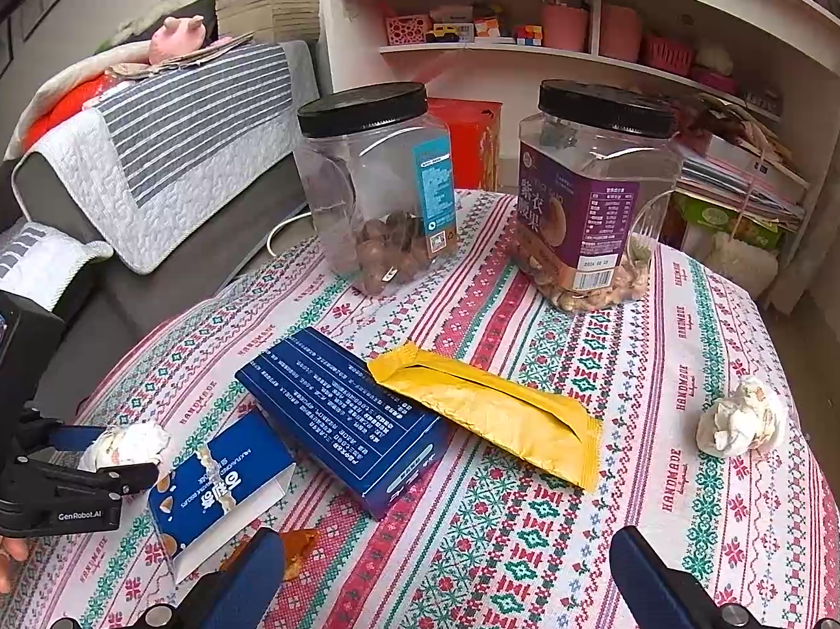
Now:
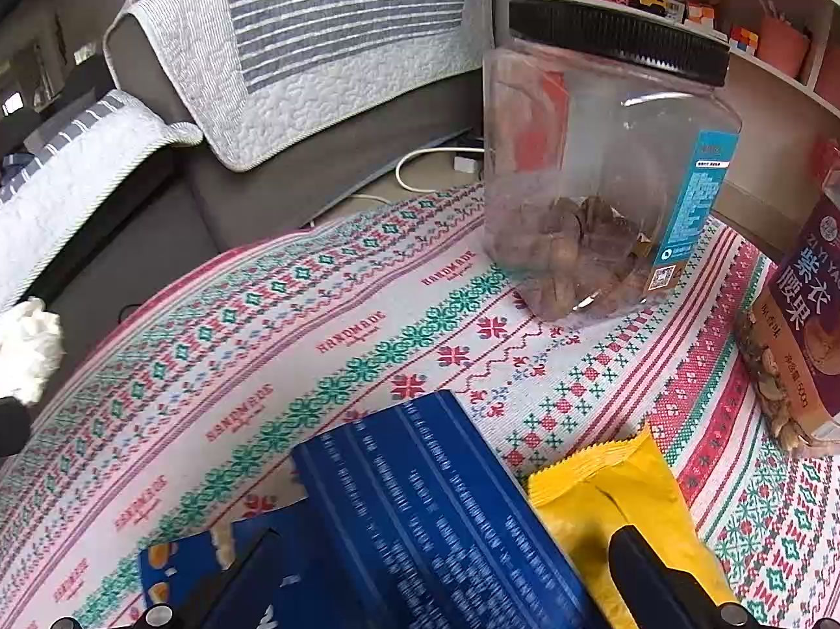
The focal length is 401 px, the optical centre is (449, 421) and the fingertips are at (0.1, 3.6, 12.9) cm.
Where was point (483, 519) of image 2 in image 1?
[336, 369]
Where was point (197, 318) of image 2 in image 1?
[154, 365]
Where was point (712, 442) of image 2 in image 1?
[499, 321]
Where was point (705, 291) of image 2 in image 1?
[485, 241]
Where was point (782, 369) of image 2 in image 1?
[542, 262]
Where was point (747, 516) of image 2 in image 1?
[540, 353]
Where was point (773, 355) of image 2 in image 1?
[534, 257]
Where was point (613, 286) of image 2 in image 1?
[404, 256]
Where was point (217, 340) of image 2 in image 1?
[172, 372]
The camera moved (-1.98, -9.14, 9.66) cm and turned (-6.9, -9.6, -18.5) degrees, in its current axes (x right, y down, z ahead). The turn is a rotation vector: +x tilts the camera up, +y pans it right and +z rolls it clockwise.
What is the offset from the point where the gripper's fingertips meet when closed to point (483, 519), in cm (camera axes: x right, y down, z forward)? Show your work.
In image 1: (336, 369)
Lens distortion: small
Corrected for the turn = (336, 369) rotated by (6.9, 9.6, 18.5) degrees = (433, 299)
Disparity in y = 299 − 519 = -220 px
Pixels from centre = 299 − 421 = -122 px
Depth = (focal length × move down − pixels from centre × move ahead) ÷ disparity = (401 × (-9.14) − (-122) × 9.66) ÷ (-220) = (-3665.14 − (-1178.52)) ÷ (-220) = -2486.62 ÷ (-220) = 11.3 cm
Right of the camera = (x − centre x) × depth ÷ focal length = (483 − 449) × 11.3 ÷ 401 = 1.0 cm
Down from the camera = (y − centre y) × depth ÷ focal length = (519 − 421) × 11.3 ÷ 401 = 2.8 cm
From the fingertips = (right, down, depth) − fingertips = (1.0, 2.8, 11.3) − (0.1, 3.6, 12.9) = (0.9, -0.8, -1.6) cm
Would closing now pinch that exact spot? maybe
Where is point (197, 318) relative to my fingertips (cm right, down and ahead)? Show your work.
In image 1: (154, 365)
Lens distortion: too large to triangulate
Depth by eye ≈ 20.6 cm
Right of the camera ≈ -15.6 cm
Down from the camera ≈ -6.4 cm
From the fingertips = (right, down, depth) − fingertips = (-15.6, -6.4, 20.6) − (0.1, 3.6, 12.9) = (-15.7, -10.0, 7.7) cm
Would closing now pinch that exact spot? no
